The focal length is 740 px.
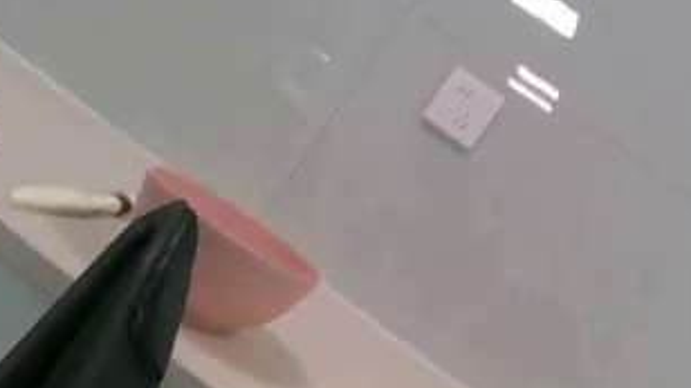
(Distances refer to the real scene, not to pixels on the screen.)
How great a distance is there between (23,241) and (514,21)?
0.742m

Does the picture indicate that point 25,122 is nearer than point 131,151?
Yes

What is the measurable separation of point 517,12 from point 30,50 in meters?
0.747

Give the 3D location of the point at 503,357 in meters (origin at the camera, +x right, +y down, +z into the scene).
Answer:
(0.211, 0.220, 0.950)

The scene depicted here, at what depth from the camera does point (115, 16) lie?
1.173m

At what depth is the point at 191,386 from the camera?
42.1 cm

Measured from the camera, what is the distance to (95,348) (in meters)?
0.092

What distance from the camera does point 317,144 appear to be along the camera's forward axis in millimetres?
1060

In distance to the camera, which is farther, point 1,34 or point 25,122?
point 1,34

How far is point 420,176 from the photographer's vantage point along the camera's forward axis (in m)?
1.014

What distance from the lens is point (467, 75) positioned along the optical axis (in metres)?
1.016

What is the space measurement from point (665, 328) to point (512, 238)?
9.08 inches

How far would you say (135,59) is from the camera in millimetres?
1155

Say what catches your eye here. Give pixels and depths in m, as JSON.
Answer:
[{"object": "knife", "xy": [70, 196], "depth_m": 0.555}, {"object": "bowl", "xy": [236, 265], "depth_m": 0.475}]

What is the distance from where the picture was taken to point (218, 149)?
110.0 centimetres

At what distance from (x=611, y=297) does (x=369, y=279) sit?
32.8 cm

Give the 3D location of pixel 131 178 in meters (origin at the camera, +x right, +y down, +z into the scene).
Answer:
(-0.230, -0.015, 0.828)

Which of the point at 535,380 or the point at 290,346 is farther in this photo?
the point at 535,380
